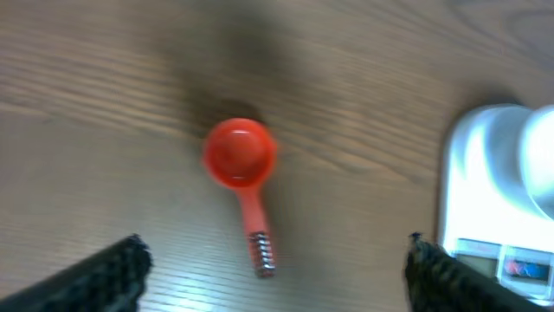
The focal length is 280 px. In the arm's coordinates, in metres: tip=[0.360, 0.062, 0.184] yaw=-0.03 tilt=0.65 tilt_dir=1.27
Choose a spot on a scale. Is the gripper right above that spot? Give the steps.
Scale: at (497, 199)
Where the gripper would land: (237, 221)
Error right in the picture ≈ 0.269 m
Error up in the picture ≈ 0.024 m
Picture right, in the arm's axes = (cos(yaw), sin(yaw)) = (cos(-0.03), sin(-0.03)) = (1.000, -0.030)
Picture up, in the arm's axes = (-sin(yaw), cos(yaw)) = (0.030, 1.000)
Move = error right × picture right + error up × picture up = 0.269 × (1.000, -0.030) + 0.024 × (0.030, 1.000) = (0.270, 0.016) m
Goal = tip + move = (0.360, 0.062) + (0.270, 0.016) = (0.630, 0.078) m
Length of the move = √(0.270² + 0.016²) = 0.270 m
Lined up (within 0.02 m)? 0.270 ≥ 0.02, so no
